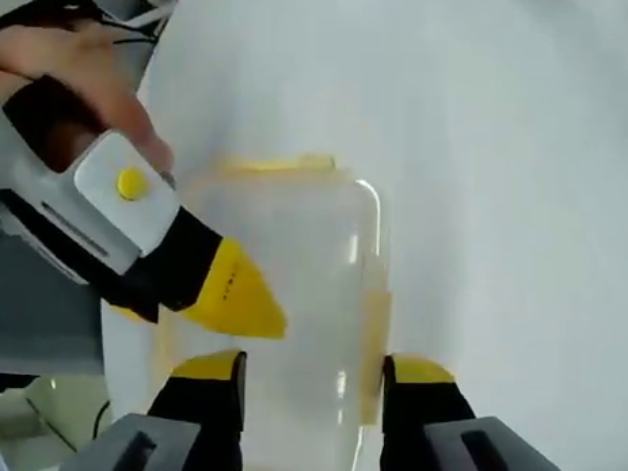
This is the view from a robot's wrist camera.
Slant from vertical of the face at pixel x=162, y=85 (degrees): 90
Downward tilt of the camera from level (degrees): 75
